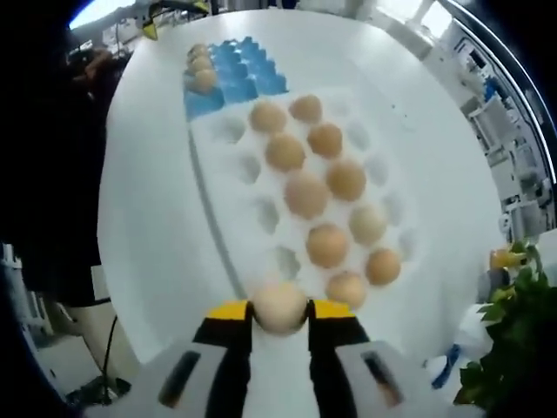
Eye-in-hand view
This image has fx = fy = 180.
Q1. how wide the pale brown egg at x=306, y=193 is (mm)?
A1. 43 millimeters

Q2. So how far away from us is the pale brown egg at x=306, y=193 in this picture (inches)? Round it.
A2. 7 inches

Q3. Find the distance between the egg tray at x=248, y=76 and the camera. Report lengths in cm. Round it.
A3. 21 centimeters

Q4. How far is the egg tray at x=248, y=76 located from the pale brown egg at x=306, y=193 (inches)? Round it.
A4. 8 inches

